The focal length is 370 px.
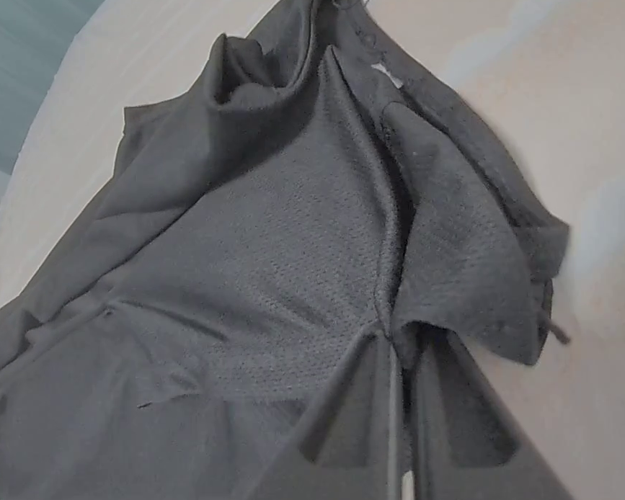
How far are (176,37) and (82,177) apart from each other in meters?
0.170

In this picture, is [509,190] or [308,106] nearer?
[509,190]

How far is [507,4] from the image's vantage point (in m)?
0.105

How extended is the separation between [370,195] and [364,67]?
0.061 meters

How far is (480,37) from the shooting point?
110 mm

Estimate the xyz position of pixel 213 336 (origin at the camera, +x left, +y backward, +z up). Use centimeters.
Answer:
(4.1, -16.4, -3.7)

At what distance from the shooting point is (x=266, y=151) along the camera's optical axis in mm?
168

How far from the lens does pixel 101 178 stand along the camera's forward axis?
319 mm

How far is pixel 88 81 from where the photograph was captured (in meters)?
0.541

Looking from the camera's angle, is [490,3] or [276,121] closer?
[490,3]

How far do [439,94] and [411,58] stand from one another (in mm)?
27

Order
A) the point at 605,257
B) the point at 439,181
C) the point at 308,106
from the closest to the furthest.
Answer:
1. the point at 605,257
2. the point at 439,181
3. the point at 308,106

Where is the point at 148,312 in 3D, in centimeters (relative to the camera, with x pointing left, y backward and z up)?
(8.1, -19.1, -3.4)

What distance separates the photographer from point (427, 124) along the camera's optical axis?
0.112 metres

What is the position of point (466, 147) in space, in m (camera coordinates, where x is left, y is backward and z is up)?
(-0.045, -0.102, 0.029)

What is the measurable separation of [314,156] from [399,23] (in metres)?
0.070

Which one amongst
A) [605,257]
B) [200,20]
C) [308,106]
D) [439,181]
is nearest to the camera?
[605,257]

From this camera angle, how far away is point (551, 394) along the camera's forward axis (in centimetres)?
7.9

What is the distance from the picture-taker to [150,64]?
0.339 m

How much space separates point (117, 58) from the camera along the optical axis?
455mm

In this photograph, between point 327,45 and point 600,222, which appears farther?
point 327,45

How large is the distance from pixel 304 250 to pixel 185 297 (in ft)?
0.234
